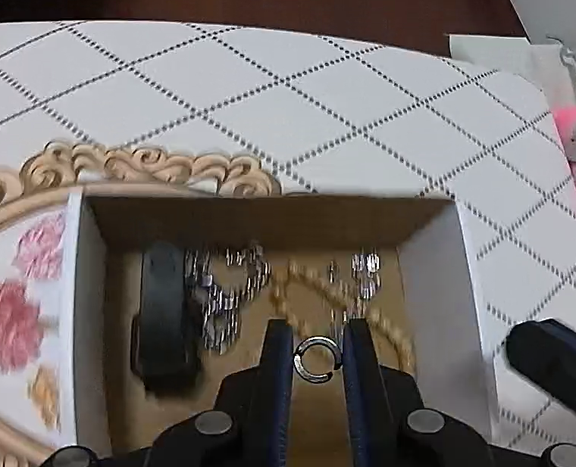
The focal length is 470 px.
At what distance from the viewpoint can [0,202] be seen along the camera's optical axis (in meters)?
0.236

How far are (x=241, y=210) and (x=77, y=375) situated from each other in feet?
0.330

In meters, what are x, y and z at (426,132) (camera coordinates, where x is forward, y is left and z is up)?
(0.319, -0.099, 0.072)

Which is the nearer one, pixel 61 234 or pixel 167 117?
pixel 61 234

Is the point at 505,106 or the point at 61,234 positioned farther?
the point at 505,106

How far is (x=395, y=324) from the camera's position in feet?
0.855

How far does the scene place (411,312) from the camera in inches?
10.22

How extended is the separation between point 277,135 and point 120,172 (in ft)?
0.328

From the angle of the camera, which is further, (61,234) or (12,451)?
(61,234)

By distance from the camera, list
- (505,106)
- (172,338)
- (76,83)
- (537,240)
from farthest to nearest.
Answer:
(505,106) > (537,240) > (76,83) > (172,338)

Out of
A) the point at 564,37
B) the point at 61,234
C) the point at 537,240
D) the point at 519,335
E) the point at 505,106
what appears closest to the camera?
the point at 519,335

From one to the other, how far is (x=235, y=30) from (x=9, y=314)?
24.1 centimetres

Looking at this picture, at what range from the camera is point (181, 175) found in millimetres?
267

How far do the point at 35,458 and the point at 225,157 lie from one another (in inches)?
8.09

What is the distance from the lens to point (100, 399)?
0.197 metres

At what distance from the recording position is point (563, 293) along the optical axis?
0.298 metres

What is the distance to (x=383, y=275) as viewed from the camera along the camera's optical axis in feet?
0.888

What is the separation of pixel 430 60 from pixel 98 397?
33.4cm

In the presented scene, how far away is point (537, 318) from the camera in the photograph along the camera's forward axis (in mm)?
287

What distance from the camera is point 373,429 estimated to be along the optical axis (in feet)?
0.263

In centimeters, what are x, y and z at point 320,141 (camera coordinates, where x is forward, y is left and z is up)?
(29.6, -2.1, 6.0)

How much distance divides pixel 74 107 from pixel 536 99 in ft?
1.231

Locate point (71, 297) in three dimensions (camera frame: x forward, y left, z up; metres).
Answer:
(0.163, 0.082, -0.025)
